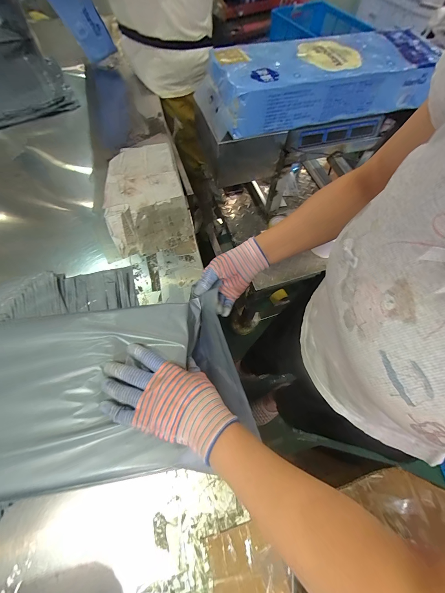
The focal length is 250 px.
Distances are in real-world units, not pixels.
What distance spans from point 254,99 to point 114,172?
1.313 ft

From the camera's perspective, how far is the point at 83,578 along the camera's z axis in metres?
0.356

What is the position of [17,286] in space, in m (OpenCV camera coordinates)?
(-0.395, -0.021, 0.483)

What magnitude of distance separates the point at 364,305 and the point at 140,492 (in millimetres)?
408

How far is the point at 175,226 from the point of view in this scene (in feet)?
1.938

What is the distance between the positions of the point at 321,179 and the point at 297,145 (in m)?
0.505

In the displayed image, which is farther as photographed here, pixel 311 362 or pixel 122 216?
pixel 122 216

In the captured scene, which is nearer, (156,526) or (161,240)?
(156,526)

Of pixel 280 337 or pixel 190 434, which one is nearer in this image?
pixel 190 434

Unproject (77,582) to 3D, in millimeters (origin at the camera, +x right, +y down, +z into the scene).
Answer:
(-190, 373, 354)

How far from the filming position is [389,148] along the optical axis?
0.300 m

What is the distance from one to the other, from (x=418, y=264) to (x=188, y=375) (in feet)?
0.891

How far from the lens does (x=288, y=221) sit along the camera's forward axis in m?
0.401

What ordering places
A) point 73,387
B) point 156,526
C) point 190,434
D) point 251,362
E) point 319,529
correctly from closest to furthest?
point 319,529 < point 190,434 < point 73,387 < point 156,526 < point 251,362

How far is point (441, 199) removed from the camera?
0.166 metres

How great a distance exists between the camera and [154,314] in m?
0.384

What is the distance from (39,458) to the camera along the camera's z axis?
0.299 meters

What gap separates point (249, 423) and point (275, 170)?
0.726 meters

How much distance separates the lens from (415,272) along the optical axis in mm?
177

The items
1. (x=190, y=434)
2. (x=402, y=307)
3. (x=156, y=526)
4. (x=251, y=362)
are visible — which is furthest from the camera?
(x=251, y=362)

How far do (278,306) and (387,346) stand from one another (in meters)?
1.087

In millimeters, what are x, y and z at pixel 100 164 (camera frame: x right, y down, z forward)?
(-336, -368, 669)

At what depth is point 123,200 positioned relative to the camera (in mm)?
622
